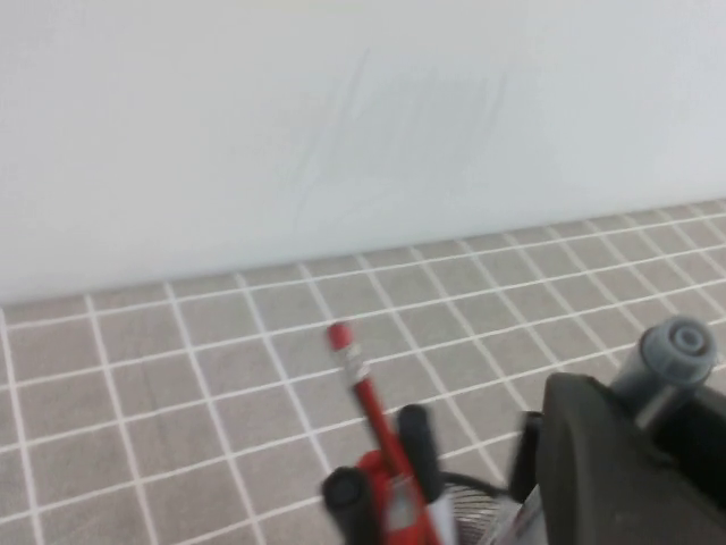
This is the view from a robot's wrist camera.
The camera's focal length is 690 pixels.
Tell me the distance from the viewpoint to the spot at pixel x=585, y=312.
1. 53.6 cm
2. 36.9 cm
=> 1
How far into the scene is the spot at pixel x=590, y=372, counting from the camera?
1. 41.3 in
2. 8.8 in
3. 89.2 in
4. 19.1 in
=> 4
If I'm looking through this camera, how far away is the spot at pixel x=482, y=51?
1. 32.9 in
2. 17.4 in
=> 2
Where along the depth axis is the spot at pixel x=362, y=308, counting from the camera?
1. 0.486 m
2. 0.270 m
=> 1
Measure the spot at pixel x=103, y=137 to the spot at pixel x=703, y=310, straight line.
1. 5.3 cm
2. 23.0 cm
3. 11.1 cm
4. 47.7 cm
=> 4
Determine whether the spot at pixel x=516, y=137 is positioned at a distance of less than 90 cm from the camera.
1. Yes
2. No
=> 1
